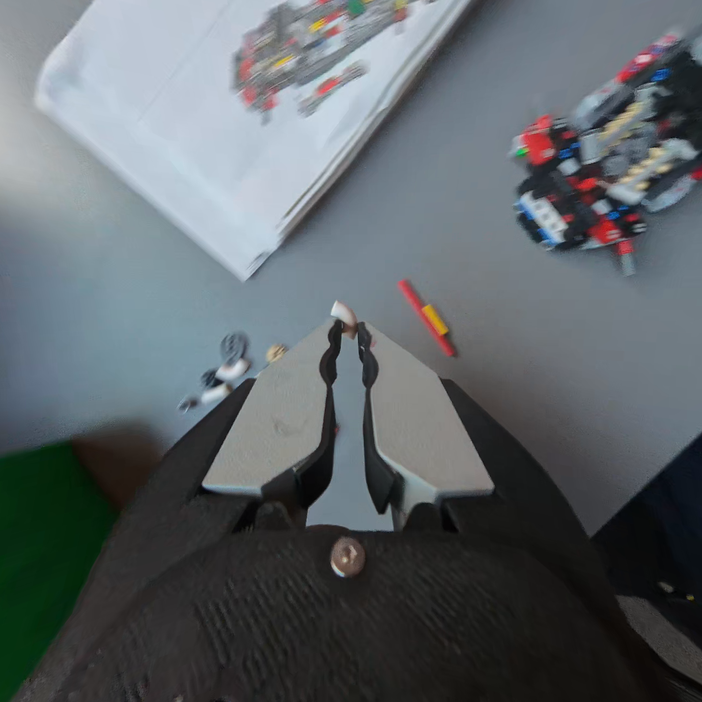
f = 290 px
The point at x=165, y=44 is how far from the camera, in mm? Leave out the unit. 194
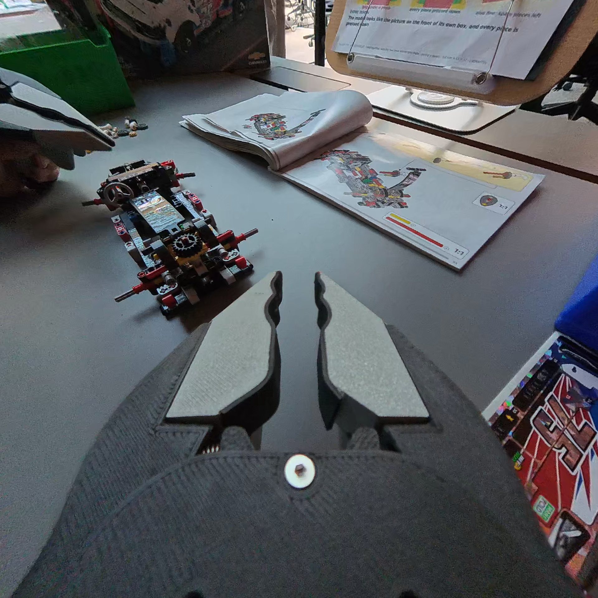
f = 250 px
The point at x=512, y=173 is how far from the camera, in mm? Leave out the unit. 298
